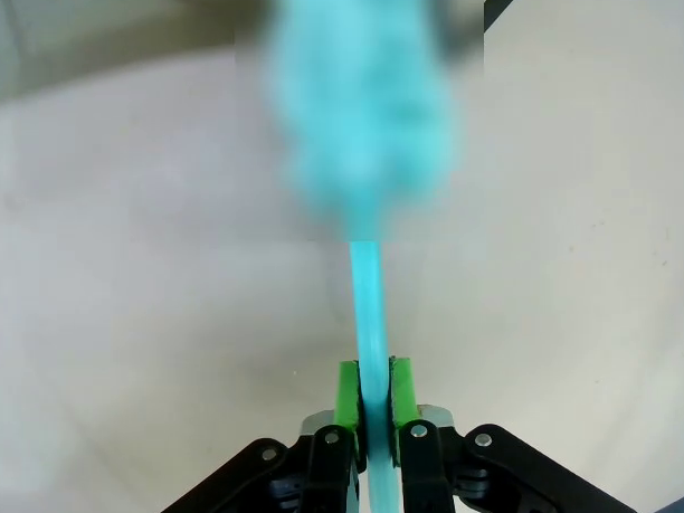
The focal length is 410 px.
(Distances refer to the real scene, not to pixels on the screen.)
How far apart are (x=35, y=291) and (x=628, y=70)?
0.460 metres

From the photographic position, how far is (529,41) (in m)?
0.226

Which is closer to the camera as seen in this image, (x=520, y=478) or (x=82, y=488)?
(x=520, y=478)

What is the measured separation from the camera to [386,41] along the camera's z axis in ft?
0.365

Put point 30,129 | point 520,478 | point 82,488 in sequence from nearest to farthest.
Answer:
point 520,478 < point 30,129 < point 82,488

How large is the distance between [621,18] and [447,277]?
0.849 ft

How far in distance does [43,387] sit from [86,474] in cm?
7.5

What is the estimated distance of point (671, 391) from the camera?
25.3 centimetres

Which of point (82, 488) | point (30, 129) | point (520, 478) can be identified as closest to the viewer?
point (520, 478)

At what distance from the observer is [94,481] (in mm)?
236

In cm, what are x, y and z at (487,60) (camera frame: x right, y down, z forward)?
(9.2, -12.5, 22.6)

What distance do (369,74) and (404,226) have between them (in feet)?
0.426

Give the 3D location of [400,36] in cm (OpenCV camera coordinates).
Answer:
(1.8, -6.9, 11.3)

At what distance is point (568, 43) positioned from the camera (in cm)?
22.7

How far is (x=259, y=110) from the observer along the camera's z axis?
0.223 metres

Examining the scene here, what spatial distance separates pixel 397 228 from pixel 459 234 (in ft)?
0.125

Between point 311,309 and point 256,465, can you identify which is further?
point 311,309

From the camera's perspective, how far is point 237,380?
0.235m

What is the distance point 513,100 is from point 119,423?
337 millimetres

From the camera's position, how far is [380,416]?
12.5 cm

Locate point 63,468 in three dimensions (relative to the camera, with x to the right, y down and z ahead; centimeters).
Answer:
(-22.1, 16.5, 23.4)

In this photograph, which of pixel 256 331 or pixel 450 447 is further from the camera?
pixel 256 331

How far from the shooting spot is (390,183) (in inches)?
5.02
